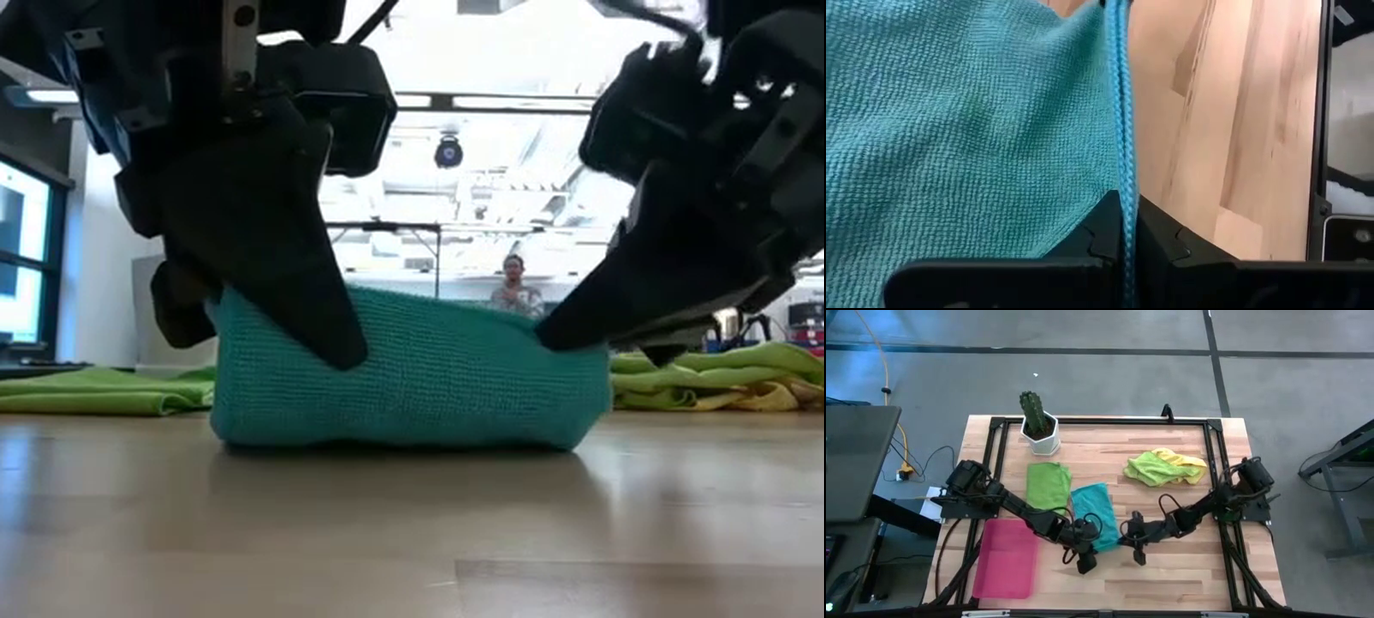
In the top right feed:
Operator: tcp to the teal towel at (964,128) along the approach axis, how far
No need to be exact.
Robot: Estimated 1 centimeter.
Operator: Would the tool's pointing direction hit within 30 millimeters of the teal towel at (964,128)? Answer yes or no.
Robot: No.
